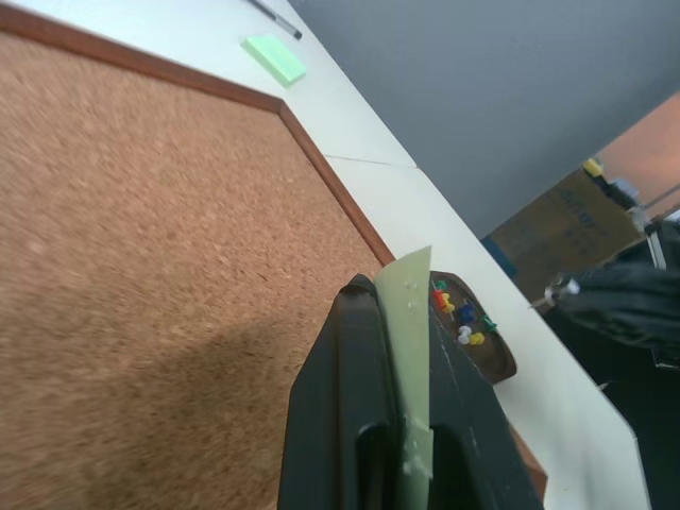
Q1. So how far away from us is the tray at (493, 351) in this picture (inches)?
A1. 12.1 in

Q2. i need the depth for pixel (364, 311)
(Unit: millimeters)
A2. 75 mm

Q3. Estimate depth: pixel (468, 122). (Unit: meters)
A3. 0.693 m

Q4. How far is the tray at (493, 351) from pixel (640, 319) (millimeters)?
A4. 143 mm

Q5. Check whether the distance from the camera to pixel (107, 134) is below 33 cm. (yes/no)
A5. yes

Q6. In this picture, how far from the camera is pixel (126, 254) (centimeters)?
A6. 13.1 cm

